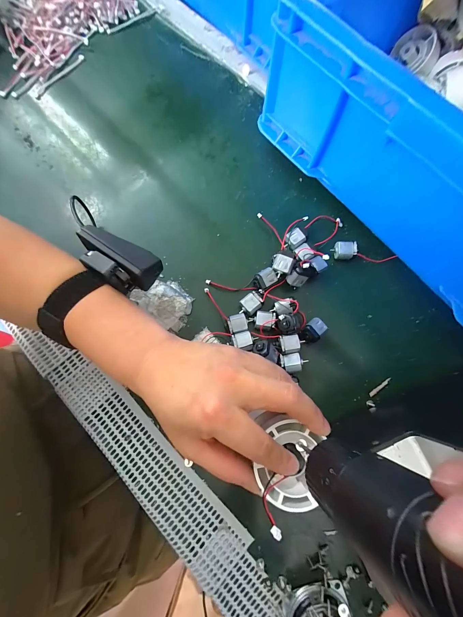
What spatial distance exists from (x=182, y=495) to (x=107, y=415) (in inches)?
4.00

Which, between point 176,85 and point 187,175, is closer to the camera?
point 187,175

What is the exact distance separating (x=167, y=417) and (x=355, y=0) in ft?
1.368

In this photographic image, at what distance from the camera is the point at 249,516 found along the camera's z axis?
0.759 ft

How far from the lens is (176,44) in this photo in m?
0.377

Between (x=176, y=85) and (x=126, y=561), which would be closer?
(x=126, y=561)

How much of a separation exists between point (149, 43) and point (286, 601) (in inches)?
27.07

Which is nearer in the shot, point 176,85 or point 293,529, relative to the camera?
point 293,529

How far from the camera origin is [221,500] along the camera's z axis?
234 millimetres

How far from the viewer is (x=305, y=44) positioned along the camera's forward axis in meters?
0.216

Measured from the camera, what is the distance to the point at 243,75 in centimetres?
35.7

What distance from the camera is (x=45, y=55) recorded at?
14.14 inches

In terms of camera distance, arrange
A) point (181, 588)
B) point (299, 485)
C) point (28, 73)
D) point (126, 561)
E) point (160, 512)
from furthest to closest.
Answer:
point (181, 588) → point (28, 73) → point (126, 561) → point (160, 512) → point (299, 485)

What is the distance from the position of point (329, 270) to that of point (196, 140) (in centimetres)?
24.0

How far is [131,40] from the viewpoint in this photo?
0.388 meters

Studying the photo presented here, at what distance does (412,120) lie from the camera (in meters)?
0.176

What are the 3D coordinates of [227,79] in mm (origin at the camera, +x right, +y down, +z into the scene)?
(-5, -314, 352)

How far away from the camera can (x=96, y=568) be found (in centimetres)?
24.8

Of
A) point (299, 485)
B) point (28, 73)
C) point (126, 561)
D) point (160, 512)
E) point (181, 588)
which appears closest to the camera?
point (299, 485)

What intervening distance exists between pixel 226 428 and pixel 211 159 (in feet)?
1.045

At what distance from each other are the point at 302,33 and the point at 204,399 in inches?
11.75

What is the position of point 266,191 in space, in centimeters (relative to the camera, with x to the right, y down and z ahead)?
(4.3, -14.5, 31.6)

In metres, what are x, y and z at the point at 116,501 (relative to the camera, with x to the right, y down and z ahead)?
(-0.126, 0.211, 0.279)
